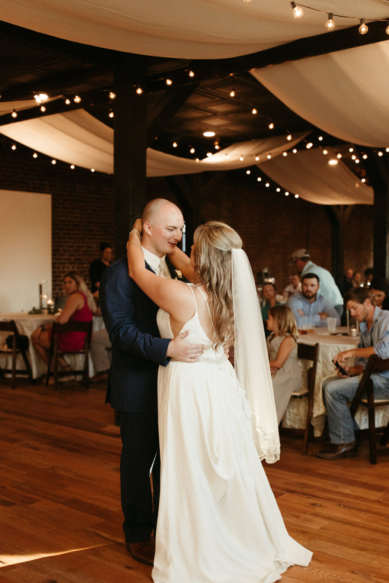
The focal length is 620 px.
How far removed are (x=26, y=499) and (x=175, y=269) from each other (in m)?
1.64

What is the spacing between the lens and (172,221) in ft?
8.77

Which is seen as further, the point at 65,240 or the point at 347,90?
the point at 65,240

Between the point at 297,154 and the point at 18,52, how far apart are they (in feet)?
16.5

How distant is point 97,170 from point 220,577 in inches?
245

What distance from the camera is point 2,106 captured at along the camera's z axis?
5.98 m

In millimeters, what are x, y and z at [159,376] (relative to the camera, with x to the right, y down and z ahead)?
(-157, 378, 2734)

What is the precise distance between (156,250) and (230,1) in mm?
1513

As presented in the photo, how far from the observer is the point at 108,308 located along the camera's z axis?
274cm

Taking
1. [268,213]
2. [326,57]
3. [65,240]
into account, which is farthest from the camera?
[268,213]

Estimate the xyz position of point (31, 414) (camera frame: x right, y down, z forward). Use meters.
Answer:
(-1.54, 1.16, 5.77)

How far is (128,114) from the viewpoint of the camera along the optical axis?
5.26 metres

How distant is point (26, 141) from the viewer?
23.7 feet

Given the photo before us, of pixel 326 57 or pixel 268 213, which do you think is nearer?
pixel 326 57

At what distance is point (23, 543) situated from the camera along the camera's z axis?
302cm

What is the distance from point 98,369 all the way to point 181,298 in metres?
5.09

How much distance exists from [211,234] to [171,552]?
4.37 feet

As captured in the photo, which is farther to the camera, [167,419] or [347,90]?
[347,90]

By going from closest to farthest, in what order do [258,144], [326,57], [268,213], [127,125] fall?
[326,57]
[127,125]
[258,144]
[268,213]

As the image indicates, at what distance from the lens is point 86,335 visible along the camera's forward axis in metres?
7.11

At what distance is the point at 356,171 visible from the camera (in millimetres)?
12116

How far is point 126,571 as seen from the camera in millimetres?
2736

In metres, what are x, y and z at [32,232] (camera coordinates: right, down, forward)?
(-2.54, -0.93, 9.65)
